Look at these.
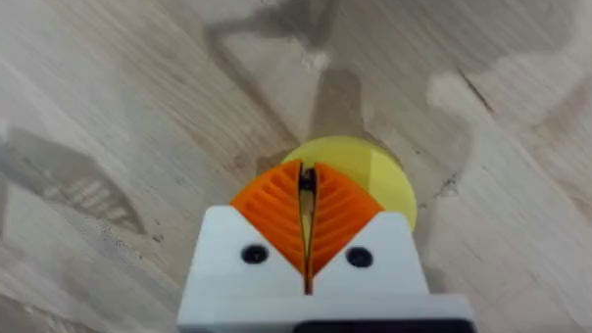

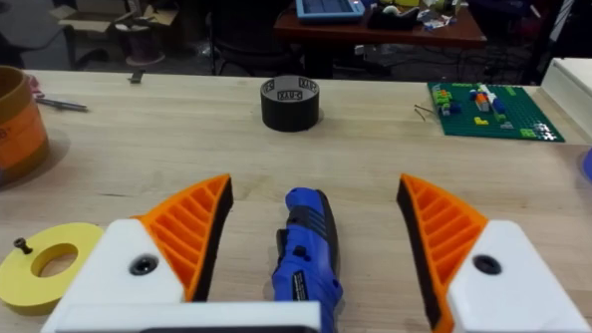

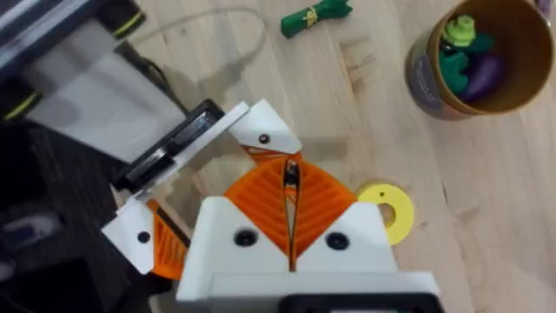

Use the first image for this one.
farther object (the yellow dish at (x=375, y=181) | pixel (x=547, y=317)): pixel (x=547, y=317)
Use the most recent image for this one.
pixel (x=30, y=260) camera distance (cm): 124.0
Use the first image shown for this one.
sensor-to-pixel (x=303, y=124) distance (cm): 21.7
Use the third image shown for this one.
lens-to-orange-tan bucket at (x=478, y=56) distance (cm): 42.3
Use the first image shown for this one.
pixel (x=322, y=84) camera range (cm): 20.9
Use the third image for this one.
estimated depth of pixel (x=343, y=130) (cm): 45.2
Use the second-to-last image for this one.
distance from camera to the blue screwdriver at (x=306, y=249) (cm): 31.2
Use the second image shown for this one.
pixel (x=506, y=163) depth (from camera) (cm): 47.1
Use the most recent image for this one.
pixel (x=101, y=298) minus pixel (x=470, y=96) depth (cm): 84.8
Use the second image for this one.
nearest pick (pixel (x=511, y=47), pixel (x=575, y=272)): pixel (x=575, y=272)
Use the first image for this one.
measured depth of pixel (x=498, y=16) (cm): 19.2
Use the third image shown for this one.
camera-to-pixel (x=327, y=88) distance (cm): 44.7
